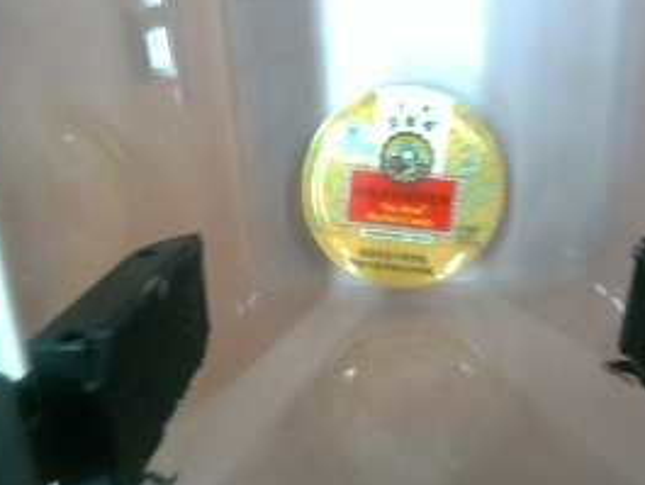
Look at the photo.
Range to point 215,118? Roughly is fine.
Roughly 8in.
tin visible?
Yes
Depth estimate for point 278,130, please. Roughly is fine.
Point 278,130 sits about 8in away.
